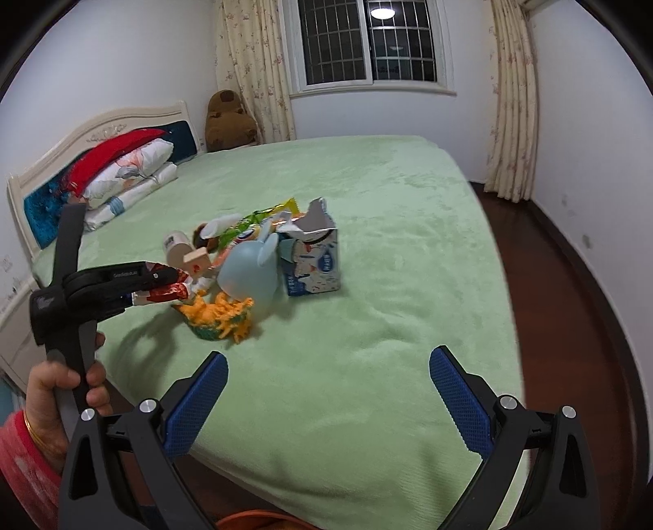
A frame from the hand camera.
[request] Does the torn blue-and-white carton at (309, 238) measure wider than 13 cm?
[reply] No.
[request] Would carrying the torn blue-and-white carton at (309, 238) to the brown plush move it farther from the camera or closer to the camera?
[reply] Farther.
[request] With the brown plush as the fixed target, is the torn blue-and-white carton at (309, 238) moved down or up in the image?
[reply] Up.
